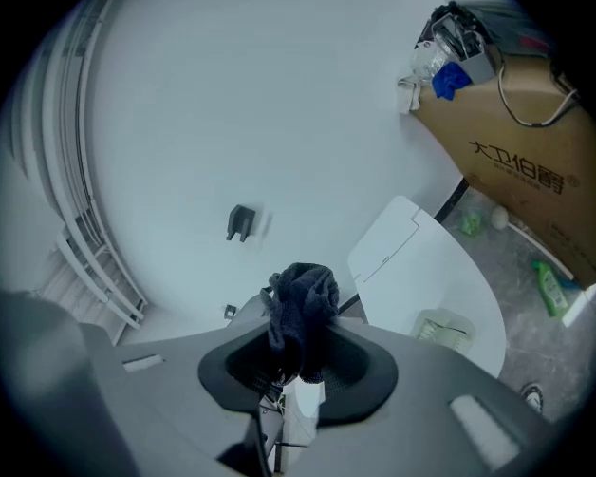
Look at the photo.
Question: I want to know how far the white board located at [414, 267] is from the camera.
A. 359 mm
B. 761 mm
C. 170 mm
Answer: A

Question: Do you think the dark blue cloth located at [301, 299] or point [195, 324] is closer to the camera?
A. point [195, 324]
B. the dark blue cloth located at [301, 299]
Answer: B

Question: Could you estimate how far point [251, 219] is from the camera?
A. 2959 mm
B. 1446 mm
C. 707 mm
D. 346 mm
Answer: C

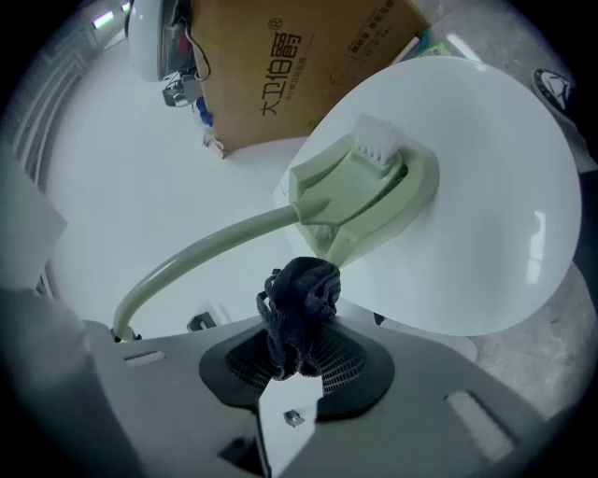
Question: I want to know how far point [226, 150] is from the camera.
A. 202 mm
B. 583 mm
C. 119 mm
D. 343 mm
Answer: B

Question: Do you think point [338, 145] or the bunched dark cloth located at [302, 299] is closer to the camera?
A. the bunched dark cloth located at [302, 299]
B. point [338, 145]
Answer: A

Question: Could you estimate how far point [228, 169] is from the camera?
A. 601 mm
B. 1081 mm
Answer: A

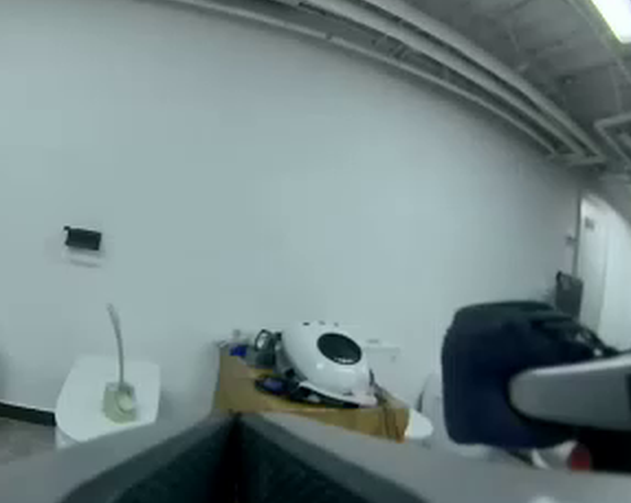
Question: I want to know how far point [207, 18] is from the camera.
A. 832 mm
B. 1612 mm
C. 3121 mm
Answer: B

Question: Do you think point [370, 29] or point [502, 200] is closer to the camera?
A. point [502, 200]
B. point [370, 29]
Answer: B

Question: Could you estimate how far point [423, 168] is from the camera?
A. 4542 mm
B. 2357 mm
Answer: B

